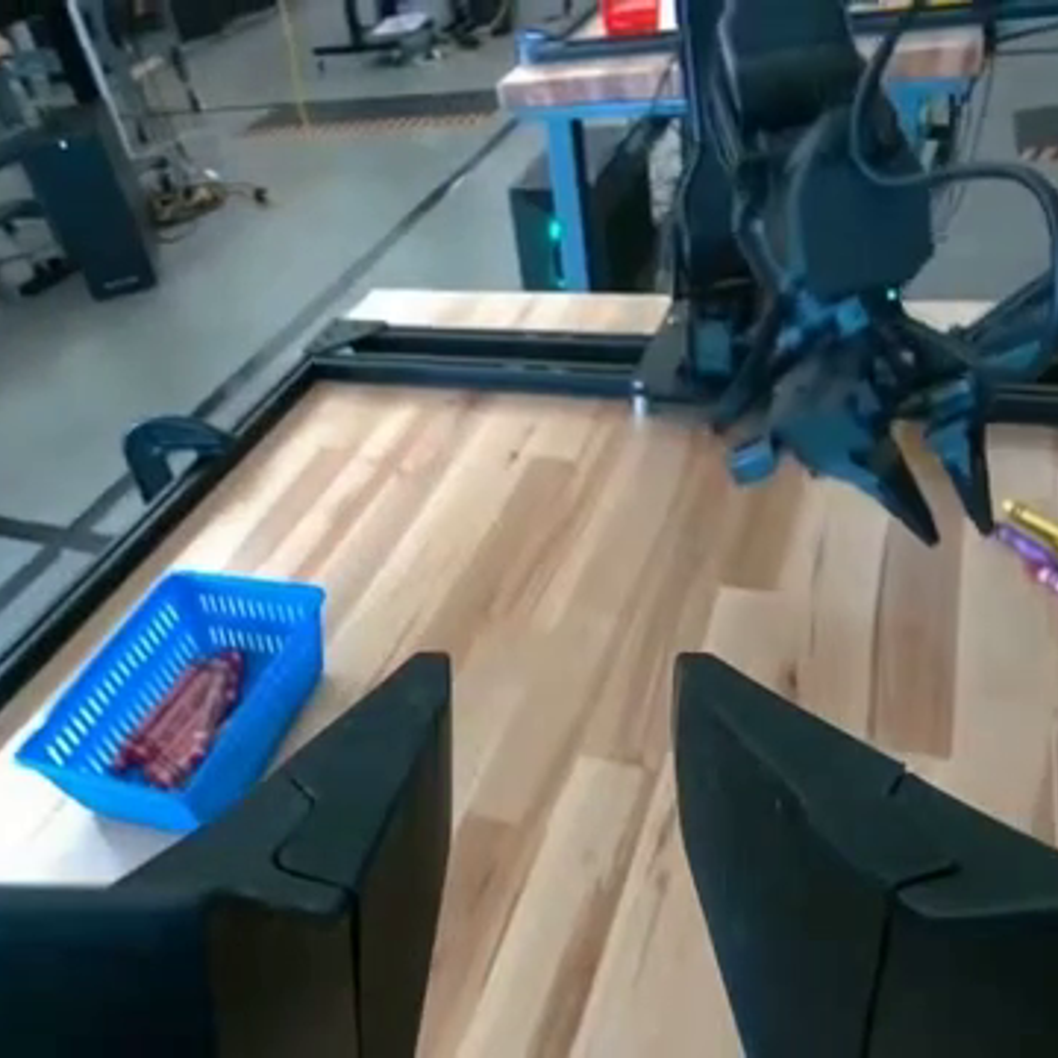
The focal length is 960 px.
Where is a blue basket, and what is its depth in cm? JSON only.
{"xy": [207, 612], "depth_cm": 59.0}
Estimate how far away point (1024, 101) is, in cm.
352.2
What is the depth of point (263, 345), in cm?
306.6
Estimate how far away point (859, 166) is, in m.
0.400
